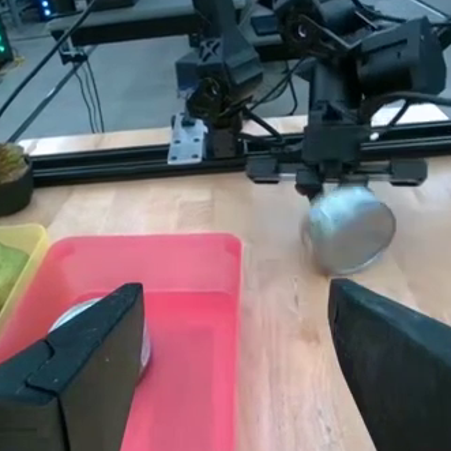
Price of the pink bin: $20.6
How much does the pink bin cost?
$20.6
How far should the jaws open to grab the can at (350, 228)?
around 8.9cm
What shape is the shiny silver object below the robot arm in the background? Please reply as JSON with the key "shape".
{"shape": "round"}
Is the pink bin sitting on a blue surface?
No, it's on light wood.
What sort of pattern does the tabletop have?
The tabletop has a light wood grain pattern.
